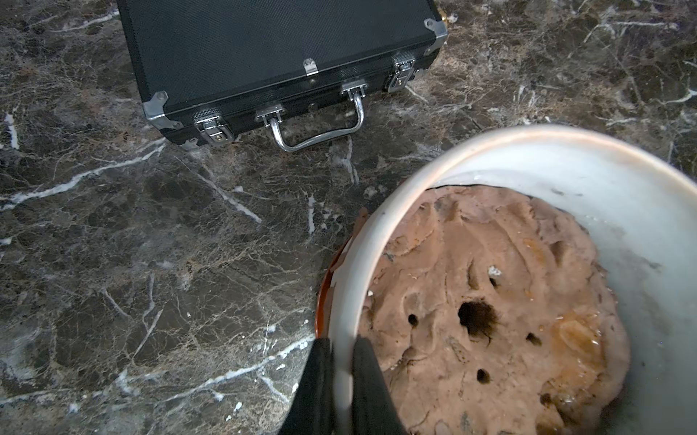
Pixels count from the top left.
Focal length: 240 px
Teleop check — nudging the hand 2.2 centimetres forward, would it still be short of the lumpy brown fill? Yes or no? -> Yes
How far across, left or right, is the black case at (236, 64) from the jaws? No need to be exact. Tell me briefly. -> For the black case: 10 centimetres to the left.
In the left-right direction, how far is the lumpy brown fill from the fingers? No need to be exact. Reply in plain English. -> Roughly 9 centimetres to the right for the lumpy brown fill.
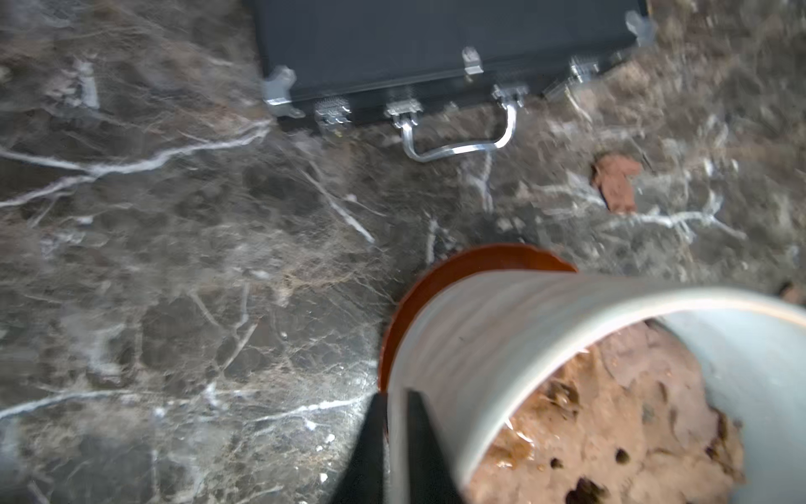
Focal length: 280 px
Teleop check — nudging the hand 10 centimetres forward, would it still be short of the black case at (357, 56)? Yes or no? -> Yes
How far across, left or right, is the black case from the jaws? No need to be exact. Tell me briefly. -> For the black case: 3 centimetres to the left.
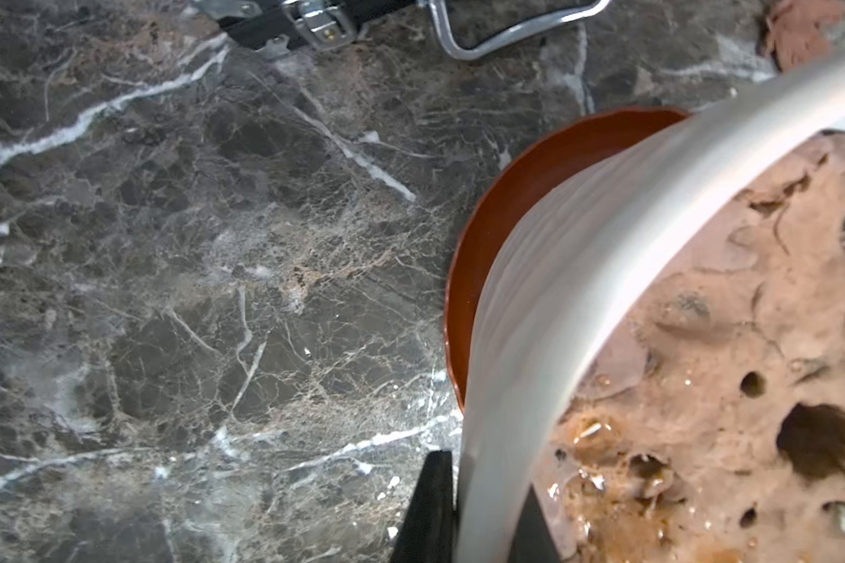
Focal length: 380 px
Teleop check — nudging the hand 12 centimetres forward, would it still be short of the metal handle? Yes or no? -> Yes
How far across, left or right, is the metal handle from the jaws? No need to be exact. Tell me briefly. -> For the metal handle: 4 centimetres to the right.
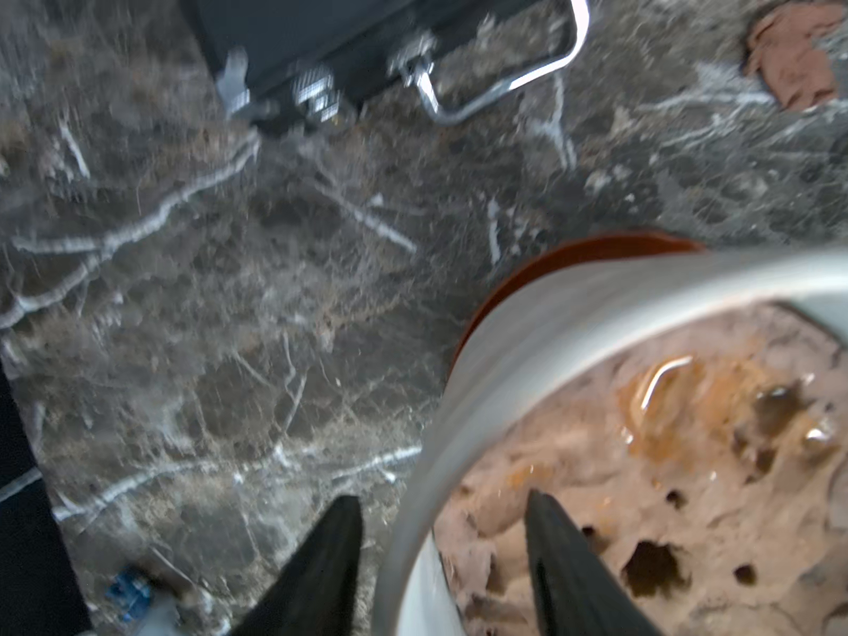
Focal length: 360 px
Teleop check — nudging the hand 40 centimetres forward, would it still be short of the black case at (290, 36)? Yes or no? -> No
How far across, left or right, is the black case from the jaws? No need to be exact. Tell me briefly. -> For the black case: 8 centimetres to the left.
